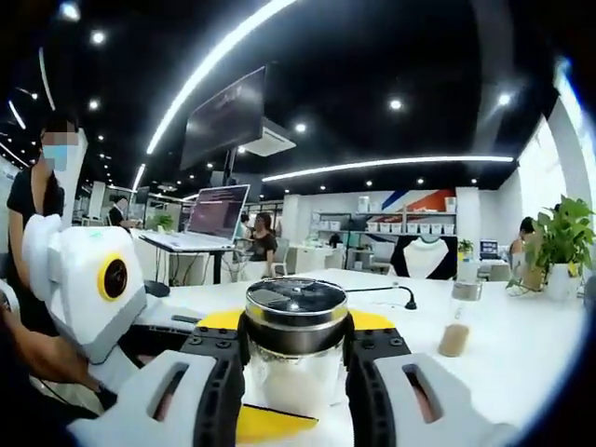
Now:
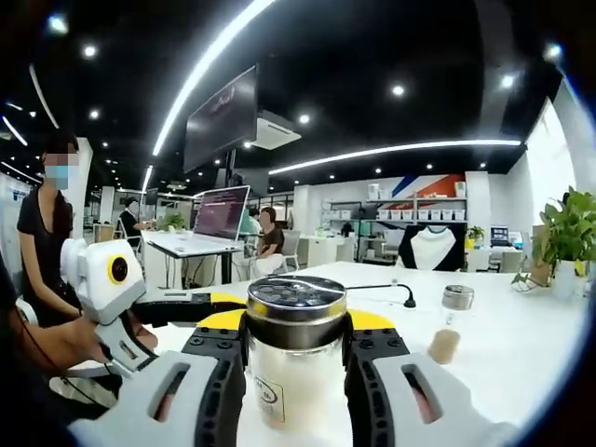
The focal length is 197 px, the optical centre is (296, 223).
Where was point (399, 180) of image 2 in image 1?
[389, 193]
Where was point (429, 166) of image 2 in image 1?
[420, 180]
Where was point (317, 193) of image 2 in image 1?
[306, 203]
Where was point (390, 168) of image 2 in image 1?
[381, 181]
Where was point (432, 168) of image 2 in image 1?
[423, 182]
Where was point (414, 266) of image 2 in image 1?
[407, 275]
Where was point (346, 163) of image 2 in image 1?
[339, 174]
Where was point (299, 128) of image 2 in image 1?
[294, 136]
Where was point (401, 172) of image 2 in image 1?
[392, 186]
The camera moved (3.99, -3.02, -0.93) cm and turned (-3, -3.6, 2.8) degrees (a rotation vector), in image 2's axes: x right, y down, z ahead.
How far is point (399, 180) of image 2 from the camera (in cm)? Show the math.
Match in image 1: (389, 193)
Lens distortion: too large to triangulate
Depth by eye ≈ 490.7 cm
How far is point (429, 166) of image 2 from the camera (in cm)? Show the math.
Match in image 1: (420, 180)
Lens distortion: too large to triangulate
Depth by eye ≈ 419.4 cm
